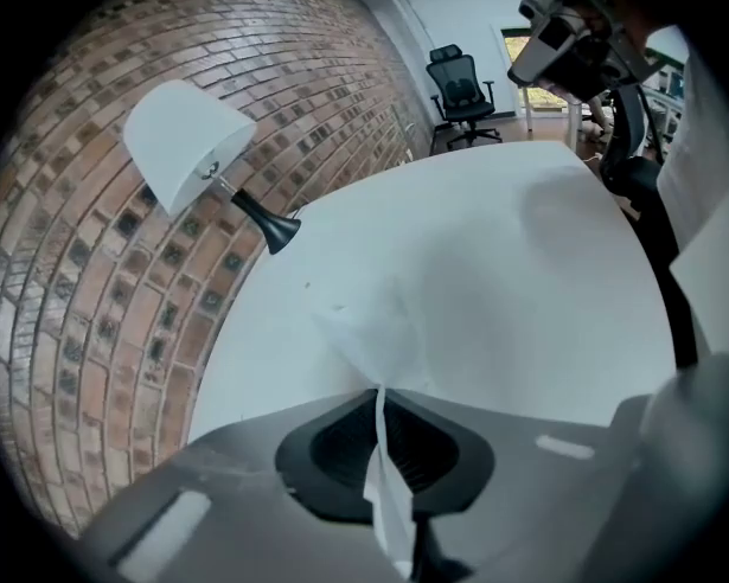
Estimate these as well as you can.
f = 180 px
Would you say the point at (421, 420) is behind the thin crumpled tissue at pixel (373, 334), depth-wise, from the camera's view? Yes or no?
No

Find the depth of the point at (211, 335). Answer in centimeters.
Roughly 32.6 cm.

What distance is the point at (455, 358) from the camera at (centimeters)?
That's 10.9 cm.

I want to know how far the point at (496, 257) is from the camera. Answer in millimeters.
About 110 mm from the camera.

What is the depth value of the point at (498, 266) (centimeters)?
Its depth is about 10.6 cm.

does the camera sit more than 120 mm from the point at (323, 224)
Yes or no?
Yes

